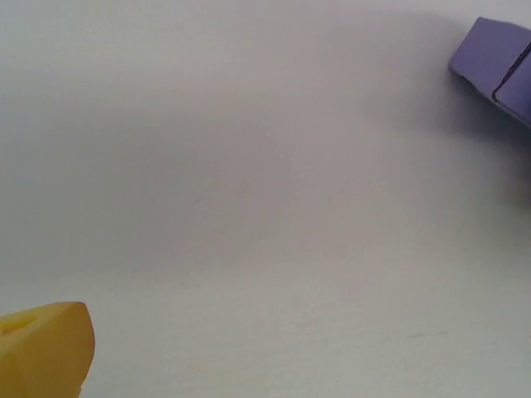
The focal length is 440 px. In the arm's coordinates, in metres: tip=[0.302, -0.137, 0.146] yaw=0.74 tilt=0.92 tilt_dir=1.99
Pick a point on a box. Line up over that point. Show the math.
Box: pixel (505, 65)
Where the gripper would land: (205, 333)
Offset right in the image ~ 0.148 m
Offset up in the image ~ 0.146 m
Image right, in the arm's axes = (cos(yaw), sin(yaw)) = (cos(0.74), sin(0.74)) = (0.738, 0.674)
Image up, in the arm's axes = (-sin(yaw), cos(yaw)) = (-0.674, 0.738)
Move = offset right * image right + offset up * image up = 0.148 * (0.738, 0.674) + 0.146 * (-0.674, 0.738) = (0.011, 0.208) m
New position = tip + move = (0.302, -0.137) + (0.011, 0.208) = (0.313, 0.071) m
Distance to move = sqrt(0.011**2 + 0.208**2) = 0.208 m
Already lined up (within 0.02 m)? 0.208 >= 0.02, so no
